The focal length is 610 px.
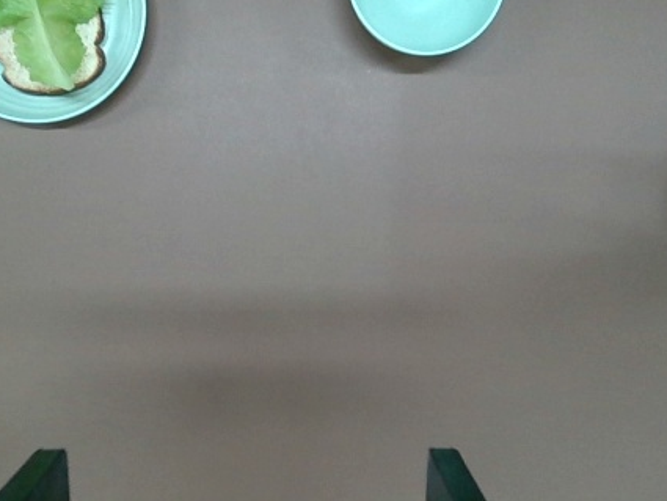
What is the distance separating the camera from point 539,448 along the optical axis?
0.619m

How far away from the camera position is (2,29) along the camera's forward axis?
1.652 feet

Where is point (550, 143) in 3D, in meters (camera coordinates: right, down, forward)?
(0.202, -0.101, 0.585)

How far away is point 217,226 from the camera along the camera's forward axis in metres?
0.563

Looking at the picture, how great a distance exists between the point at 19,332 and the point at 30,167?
0.514 ft

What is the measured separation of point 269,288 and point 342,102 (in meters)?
0.186

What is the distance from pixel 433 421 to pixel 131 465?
11.73 inches

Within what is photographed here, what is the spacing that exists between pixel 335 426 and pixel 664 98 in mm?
442

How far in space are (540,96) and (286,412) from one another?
1.259 ft

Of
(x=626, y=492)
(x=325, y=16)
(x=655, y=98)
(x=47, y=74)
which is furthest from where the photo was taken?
(x=626, y=492)

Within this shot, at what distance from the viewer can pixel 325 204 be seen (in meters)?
0.570

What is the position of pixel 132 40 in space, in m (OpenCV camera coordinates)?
(-0.180, -0.188, 0.525)

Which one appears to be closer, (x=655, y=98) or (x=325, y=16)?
(x=325, y=16)

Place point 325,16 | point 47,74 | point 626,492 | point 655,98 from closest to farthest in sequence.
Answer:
1. point 47,74
2. point 325,16
3. point 655,98
4. point 626,492

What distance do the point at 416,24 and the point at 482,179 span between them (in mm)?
156

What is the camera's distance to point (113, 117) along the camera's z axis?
21.38 inches

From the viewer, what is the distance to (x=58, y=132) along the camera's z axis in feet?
1.771

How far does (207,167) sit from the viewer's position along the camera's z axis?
21.90 inches

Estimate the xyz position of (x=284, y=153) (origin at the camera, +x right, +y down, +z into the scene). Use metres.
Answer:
(-0.046, -0.091, 0.562)

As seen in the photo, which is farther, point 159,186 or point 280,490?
point 280,490

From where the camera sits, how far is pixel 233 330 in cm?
57.6

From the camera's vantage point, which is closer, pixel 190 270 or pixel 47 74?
pixel 47 74

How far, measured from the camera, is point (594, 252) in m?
0.602
